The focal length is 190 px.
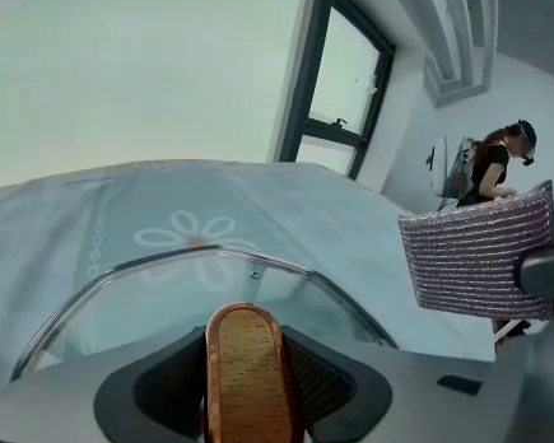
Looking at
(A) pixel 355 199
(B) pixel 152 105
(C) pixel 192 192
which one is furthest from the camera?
(B) pixel 152 105

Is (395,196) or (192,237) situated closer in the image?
(192,237)

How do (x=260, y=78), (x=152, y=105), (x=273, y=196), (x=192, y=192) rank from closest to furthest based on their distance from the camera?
(x=192, y=192)
(x=273, y=196)
(x=152, y=105)
(x=260, y=78)

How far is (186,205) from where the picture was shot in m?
0.293

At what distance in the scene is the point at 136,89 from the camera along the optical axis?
0.539 metres

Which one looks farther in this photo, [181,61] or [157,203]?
[181,61]

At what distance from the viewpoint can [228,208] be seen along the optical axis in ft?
1.053

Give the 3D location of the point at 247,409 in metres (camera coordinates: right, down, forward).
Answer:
(-0.009, 0.076, 0.057)

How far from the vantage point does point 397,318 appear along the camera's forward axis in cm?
20.7

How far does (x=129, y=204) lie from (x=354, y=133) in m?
1.666

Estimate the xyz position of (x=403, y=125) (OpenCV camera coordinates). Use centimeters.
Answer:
(104.3, -77.8, 138.8)

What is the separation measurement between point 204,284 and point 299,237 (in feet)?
0.550

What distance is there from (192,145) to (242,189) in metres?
0.594

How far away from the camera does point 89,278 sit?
0.131 meters

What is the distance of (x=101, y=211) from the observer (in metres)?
0.217

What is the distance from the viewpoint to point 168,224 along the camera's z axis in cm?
23.9

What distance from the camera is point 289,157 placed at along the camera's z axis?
3.655 feet

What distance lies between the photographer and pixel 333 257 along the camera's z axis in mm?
276

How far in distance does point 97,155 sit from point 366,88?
180.3 centimetres

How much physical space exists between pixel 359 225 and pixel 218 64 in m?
0.864

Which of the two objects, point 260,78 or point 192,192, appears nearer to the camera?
point 192,192

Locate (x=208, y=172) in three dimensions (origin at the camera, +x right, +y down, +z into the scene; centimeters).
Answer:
(-16.9, -12.5, 45.2)

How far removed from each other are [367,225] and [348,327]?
0.279 m
